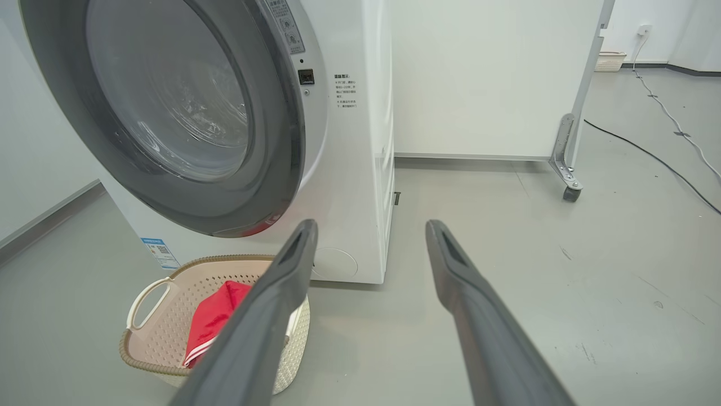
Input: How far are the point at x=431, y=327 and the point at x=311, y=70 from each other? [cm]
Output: roughly 50.0 cm
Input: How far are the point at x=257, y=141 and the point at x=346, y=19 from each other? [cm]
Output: roughly 18.5 cm
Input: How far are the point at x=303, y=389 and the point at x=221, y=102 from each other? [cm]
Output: roughly 49.5 cm
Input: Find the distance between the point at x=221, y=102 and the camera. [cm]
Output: roughly 45.1 cm
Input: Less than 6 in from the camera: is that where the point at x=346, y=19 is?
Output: no
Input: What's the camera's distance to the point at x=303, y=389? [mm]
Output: roughly 461 mm
